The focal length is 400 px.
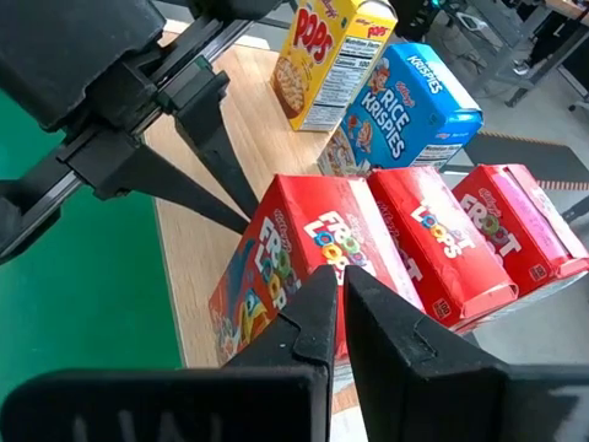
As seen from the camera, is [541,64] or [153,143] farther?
[541,64]

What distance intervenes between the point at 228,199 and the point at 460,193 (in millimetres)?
157

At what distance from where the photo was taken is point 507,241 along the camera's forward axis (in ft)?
0.691

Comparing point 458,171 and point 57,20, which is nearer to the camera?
point 57,20

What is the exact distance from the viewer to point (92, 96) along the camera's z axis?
153 mm

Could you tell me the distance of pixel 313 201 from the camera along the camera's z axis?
149 mm

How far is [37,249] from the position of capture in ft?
1.190

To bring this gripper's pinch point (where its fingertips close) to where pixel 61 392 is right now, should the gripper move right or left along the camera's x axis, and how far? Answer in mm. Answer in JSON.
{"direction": "left", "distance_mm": 34}

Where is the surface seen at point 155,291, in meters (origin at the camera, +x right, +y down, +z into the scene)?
(-0.132, 0.067, 0.384)

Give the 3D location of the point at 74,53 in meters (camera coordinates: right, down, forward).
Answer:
(-0.060, -0.046, 0.110)

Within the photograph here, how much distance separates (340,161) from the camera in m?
0.322

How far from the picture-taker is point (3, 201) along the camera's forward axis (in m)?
0.153

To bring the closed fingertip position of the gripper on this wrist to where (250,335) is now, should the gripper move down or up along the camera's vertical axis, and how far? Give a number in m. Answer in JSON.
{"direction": "down", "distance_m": 0.033}

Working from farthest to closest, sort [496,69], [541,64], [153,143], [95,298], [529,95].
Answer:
[529,95] → [541,64] → [496,69] → [95,298] → [153,143]

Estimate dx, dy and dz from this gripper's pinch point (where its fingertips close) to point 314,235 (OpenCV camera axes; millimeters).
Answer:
(-7, -13, 32)

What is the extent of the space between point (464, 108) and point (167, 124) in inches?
8.46

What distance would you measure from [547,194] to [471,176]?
287.0 cm

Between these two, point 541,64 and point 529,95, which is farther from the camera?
point 529,95

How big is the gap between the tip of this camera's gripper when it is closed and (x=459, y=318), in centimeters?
6.6

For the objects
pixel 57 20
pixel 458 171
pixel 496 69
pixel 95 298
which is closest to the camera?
pixel 57 20

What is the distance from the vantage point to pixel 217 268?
257 mm

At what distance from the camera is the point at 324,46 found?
0.315 metres

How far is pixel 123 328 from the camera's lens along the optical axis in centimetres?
35.4

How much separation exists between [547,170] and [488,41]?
1.088m

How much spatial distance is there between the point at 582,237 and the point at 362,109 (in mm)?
2800

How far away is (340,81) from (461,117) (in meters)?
0.121

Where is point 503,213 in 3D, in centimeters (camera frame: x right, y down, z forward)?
(11.4, -0.4, 21.1)
